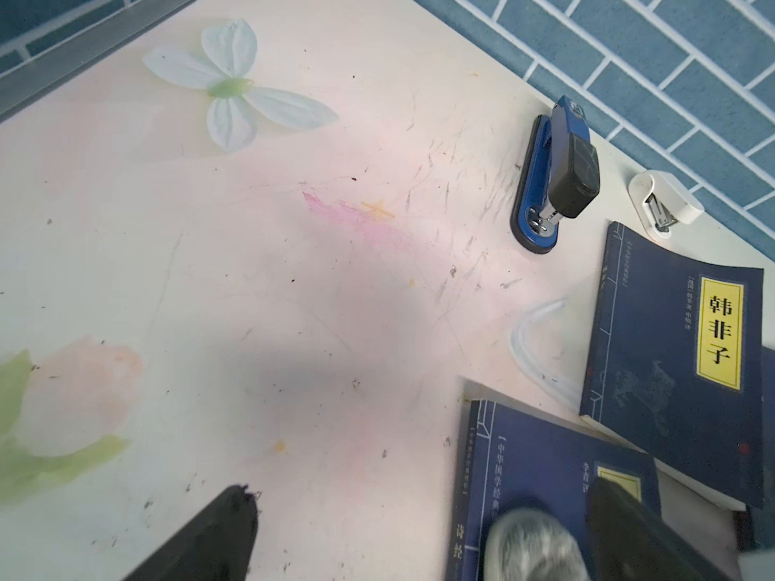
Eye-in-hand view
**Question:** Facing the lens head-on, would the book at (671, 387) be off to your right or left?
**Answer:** Left.

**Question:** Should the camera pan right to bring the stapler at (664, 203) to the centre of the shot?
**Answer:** Yes.

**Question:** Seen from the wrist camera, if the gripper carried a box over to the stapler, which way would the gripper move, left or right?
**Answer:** Right.

